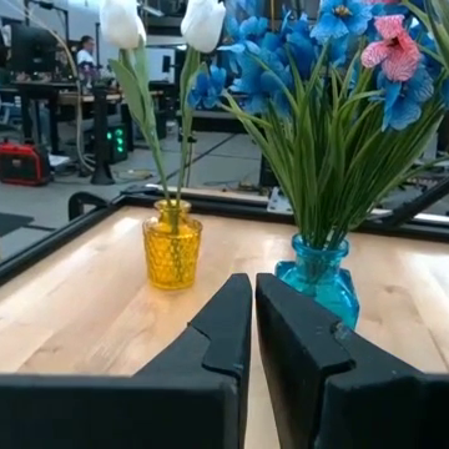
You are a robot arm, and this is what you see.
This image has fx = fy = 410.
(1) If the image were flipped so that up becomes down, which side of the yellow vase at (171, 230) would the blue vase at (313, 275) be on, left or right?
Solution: right
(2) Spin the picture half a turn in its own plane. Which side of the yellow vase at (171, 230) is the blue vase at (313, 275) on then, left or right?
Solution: left
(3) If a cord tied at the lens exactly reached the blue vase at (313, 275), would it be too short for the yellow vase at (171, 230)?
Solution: yes
